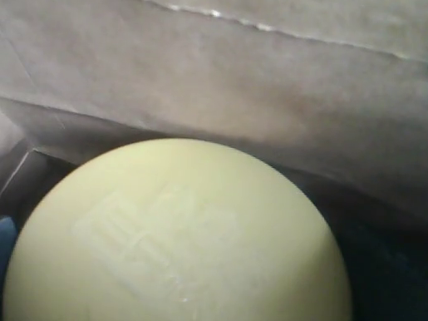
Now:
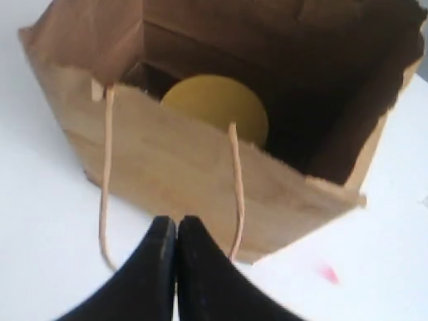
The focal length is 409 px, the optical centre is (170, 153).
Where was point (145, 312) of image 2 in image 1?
on the gripper
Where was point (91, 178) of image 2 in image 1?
out of view
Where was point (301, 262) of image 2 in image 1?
out of view
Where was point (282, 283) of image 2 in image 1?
out of view
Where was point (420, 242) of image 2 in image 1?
out of view
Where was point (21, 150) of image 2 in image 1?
out of view
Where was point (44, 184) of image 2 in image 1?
out of view
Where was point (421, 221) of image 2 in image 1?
out of view
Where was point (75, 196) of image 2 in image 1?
out of view
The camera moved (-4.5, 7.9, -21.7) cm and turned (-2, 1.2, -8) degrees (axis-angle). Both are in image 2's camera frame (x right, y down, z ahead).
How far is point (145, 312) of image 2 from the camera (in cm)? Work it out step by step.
In image 1: it moves with the camera, so can't triangulate
Depth by eye ~ 6.7 cm
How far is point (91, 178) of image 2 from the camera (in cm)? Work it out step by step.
In image 1: out of view, so can't triangulate
Depth by eye ~ 45.9 cm
